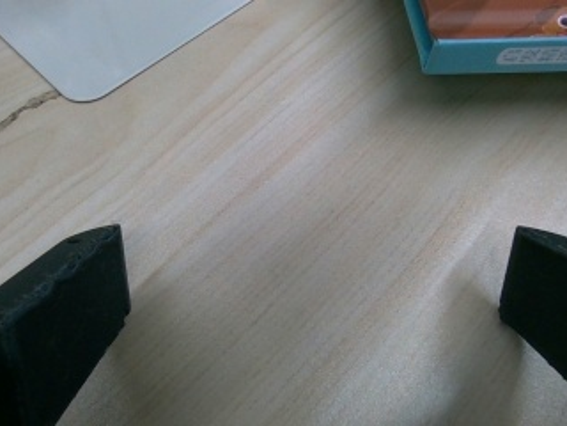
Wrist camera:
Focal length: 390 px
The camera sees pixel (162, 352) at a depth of 9 centimeters.
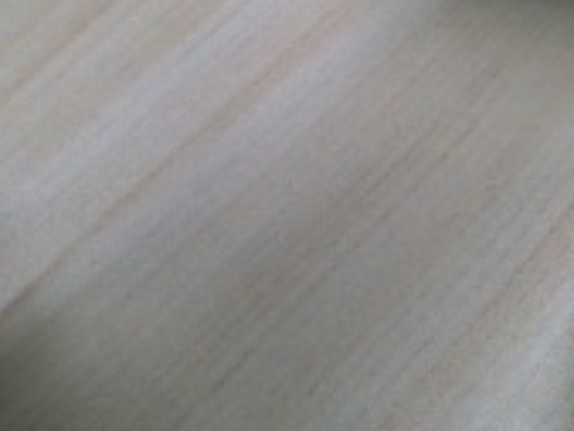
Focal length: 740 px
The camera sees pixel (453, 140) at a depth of 11 centimeters.
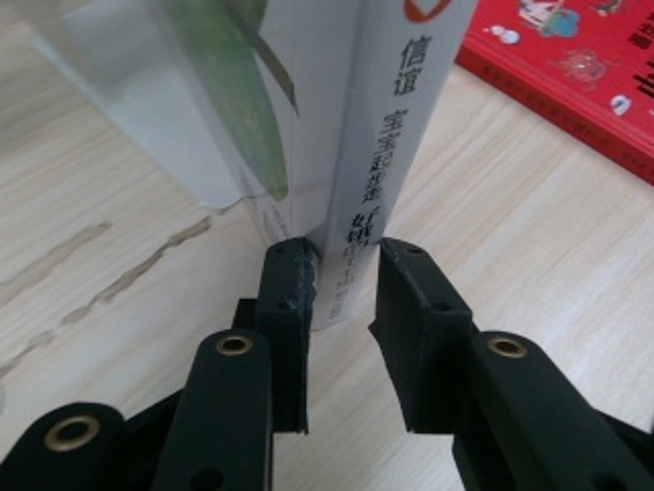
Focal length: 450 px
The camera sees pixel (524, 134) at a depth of 20 centimeters.
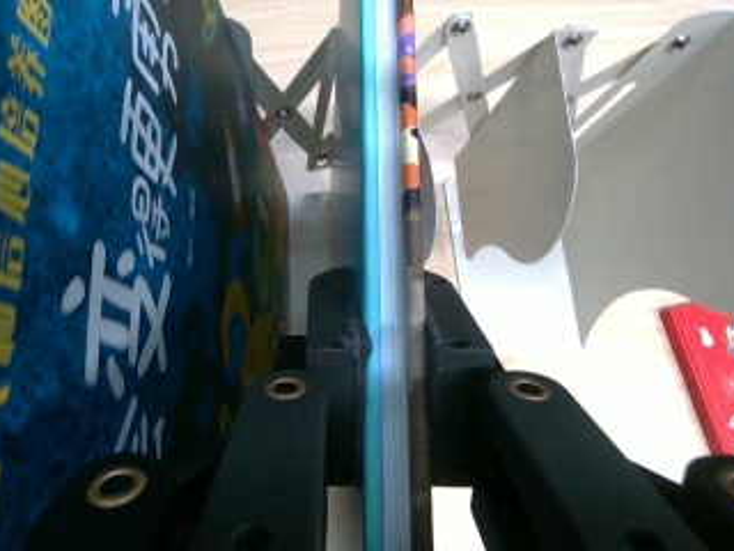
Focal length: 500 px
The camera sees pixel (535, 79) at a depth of 25 centimeters.
